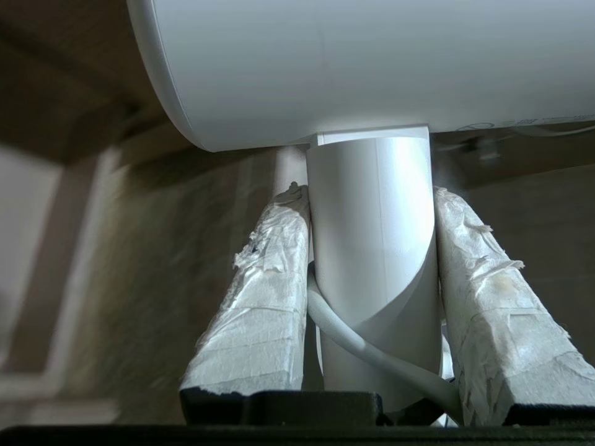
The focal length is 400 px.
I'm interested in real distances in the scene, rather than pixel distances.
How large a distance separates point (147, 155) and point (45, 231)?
19.2 centimetres

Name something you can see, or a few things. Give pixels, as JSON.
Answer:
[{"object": "white cord", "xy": [348, 338]}, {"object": "round white barrel", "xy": [423, 62]}, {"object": "hair dryer", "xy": [373, 247]}]

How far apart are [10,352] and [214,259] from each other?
28.1 cm

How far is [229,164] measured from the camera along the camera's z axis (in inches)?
22.75

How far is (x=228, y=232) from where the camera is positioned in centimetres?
54.6

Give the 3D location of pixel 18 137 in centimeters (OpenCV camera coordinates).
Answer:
(-38.2, -11.8, 58.5)

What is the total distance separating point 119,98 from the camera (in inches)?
20.96

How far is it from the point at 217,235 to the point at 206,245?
0.076ft

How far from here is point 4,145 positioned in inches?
22.49

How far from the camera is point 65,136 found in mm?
629

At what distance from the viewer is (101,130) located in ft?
1.987

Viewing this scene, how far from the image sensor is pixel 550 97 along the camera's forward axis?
0.100 metres

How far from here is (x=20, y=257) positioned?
1.874 feet

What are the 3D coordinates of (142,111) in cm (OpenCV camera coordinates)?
(-20.8, -15.0, 56.0)
